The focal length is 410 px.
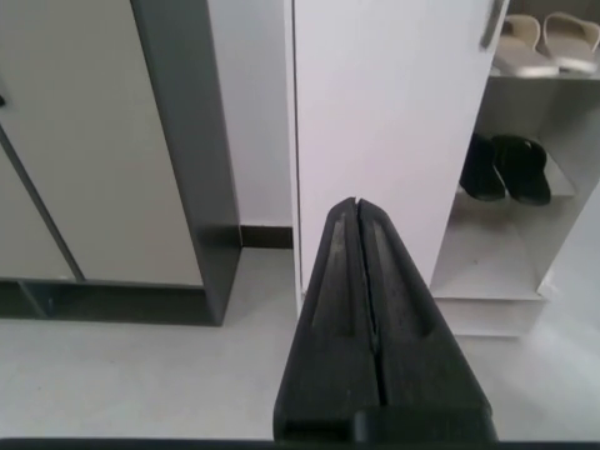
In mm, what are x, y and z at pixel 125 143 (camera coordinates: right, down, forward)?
(-239, -113, 588)

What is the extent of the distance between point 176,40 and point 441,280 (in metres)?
0.605

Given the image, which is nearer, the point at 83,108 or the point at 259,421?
the point at 83,108

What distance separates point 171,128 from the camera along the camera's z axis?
57.7cm

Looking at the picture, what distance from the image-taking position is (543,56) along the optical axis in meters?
0.534

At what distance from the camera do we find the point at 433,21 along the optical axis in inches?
17.80

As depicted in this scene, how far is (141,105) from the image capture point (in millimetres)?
548

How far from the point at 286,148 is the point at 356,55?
383mm

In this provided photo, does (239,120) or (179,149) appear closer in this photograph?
(179,149)

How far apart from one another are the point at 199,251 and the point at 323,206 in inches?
9.35

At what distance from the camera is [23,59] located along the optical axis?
0.525 metres

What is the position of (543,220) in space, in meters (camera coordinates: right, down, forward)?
(0.452, -0.009, 0.752)

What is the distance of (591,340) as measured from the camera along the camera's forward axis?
32.67 inches

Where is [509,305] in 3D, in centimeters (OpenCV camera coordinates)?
(43.0, 16.6, 83.5)

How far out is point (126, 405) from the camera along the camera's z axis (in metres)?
0.763

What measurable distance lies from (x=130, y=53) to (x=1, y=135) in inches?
9.65

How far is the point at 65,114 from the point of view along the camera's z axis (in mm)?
568

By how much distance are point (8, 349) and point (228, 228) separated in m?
0.487

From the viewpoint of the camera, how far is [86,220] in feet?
2.273

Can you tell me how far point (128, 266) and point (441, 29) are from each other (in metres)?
0.625

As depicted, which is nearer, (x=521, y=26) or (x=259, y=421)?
(x=521, y=26)
